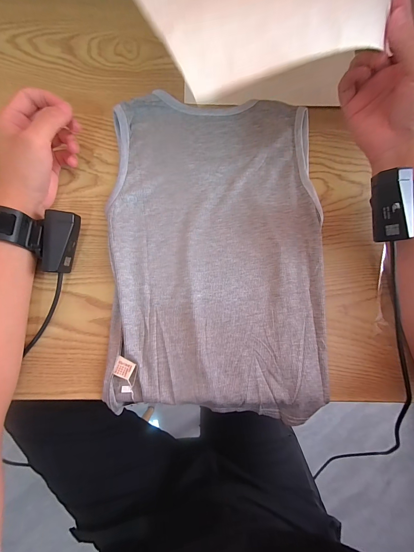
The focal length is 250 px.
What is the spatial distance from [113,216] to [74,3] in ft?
1.16

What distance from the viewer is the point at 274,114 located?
360 millimetres

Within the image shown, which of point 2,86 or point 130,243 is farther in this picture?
point 2,86

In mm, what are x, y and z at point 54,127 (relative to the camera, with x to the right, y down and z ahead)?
(-158, -152, 256)

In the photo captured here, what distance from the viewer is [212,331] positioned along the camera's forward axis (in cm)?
30.3

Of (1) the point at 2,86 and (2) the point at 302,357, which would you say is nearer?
(2) the point at 302,357

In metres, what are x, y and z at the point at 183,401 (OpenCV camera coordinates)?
(-0.028, 0.147, 0.288)

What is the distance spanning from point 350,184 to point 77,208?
0.36m

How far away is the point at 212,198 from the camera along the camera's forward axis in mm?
332

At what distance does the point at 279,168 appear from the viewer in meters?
0.35

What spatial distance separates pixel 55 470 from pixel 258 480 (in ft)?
1.14

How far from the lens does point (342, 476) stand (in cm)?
101.8

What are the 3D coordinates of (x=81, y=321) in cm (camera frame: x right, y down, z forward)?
(-15.2, 5.5, 29.2)

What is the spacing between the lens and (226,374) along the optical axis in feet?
0.97

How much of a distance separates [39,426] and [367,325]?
536 millimetres

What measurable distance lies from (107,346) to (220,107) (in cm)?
35.4

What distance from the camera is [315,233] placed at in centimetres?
32.0

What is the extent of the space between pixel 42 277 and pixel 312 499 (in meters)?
0.55

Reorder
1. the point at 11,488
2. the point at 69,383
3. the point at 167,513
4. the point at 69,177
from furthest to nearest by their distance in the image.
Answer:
the point at 11,488 → the point at 167,513 → the point at 69,177 → the point at 69,383

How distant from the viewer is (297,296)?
0.32 m

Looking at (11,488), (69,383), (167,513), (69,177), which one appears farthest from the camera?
(11,488)

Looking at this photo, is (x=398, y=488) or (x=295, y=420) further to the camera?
(x=398, y=488)

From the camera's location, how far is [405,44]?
247 mm
